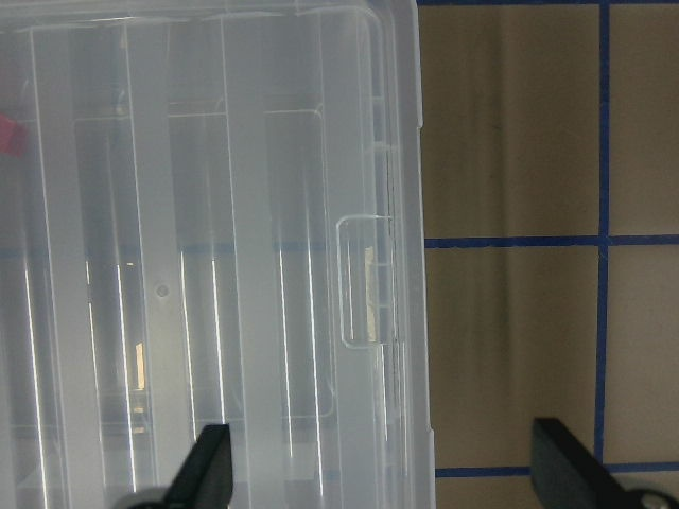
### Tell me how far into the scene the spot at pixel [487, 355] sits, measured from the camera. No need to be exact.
Maybe 0.50m.

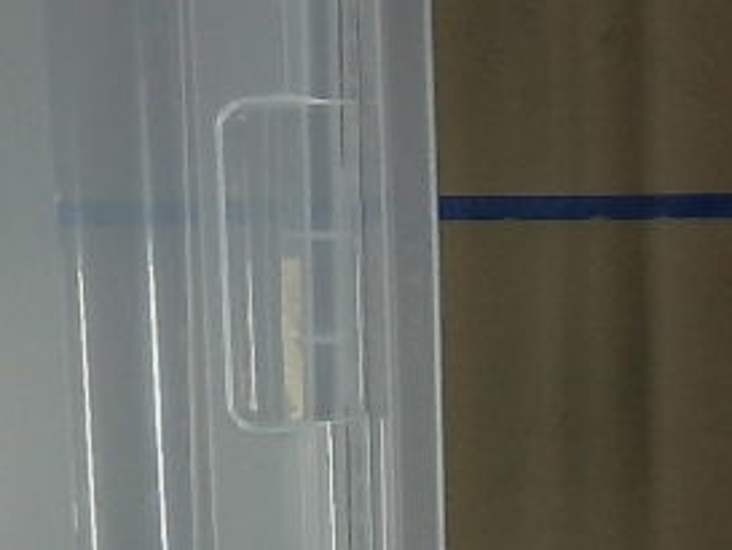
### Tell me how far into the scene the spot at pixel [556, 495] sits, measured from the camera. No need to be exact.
Maybe 0.52m.

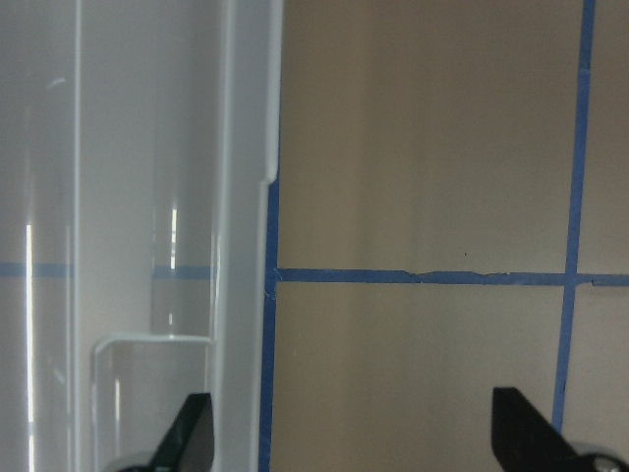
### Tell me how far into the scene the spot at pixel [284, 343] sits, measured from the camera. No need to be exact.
Maybe 0.34m.

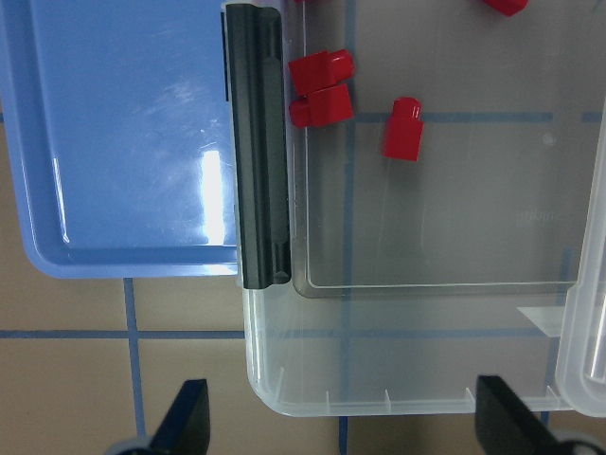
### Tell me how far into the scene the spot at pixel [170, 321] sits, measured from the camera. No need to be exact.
Maybe 0.49m.

